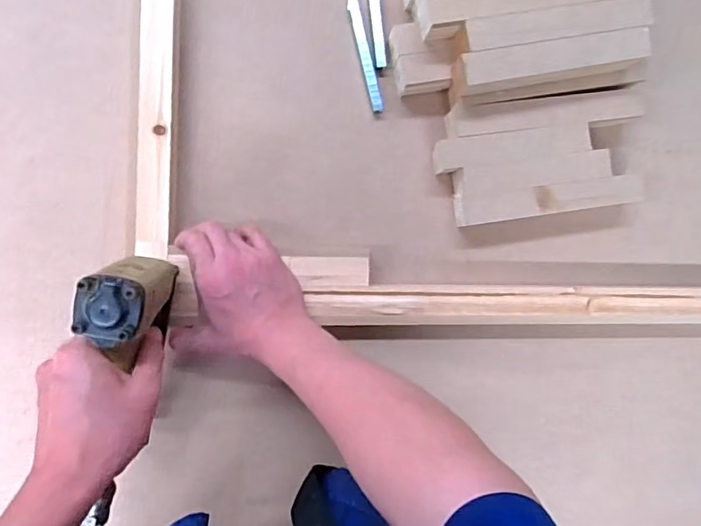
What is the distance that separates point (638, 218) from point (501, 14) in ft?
0.936

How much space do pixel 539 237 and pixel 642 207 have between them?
0.134 metres

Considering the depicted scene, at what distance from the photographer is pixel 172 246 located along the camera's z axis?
0.507 m

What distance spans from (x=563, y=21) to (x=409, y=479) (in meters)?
0.440

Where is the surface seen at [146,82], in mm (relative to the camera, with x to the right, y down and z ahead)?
(-196, -174, 497)

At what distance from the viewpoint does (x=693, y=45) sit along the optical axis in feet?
1.843

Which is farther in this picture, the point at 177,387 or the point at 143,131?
the point at 177,387

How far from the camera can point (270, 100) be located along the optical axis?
536 millimetres

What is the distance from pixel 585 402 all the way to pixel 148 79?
575 mm

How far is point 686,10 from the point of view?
22.50 inches

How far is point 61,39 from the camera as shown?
1.700 ft

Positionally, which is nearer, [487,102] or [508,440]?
[487,102]

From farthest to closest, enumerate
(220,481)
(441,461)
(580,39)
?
(220,481) > (580,39) > (441,461)

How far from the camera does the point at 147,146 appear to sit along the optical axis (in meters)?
0.498

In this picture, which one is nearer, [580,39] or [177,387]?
[580,39]

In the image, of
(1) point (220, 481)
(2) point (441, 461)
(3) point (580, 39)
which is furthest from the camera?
(1) point (220, 481)

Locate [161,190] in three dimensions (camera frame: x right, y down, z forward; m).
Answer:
(-0.182, -0.071, 0.502)

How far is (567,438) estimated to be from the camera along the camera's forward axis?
0.576 m

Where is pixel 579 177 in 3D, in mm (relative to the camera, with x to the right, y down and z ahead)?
(241, -90, 523)

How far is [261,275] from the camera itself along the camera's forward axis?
1.554 feet

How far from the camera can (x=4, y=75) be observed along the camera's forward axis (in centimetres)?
51.6

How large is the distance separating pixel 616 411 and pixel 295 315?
1.265 ft

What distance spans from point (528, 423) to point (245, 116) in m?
0.456
